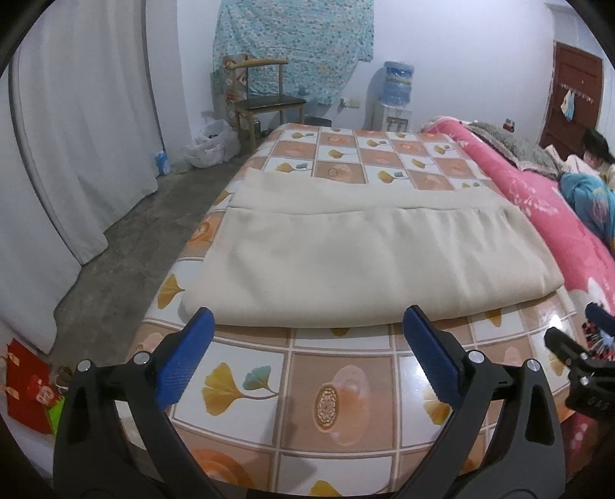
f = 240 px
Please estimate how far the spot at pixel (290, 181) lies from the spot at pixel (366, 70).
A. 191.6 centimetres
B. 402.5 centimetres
A
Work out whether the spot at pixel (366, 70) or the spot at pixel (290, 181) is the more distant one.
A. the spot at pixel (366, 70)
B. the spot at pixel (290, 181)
A
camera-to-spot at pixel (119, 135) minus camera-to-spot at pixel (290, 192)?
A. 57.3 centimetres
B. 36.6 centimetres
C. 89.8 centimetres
A
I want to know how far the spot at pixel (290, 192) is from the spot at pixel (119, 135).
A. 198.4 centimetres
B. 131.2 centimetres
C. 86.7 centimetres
B
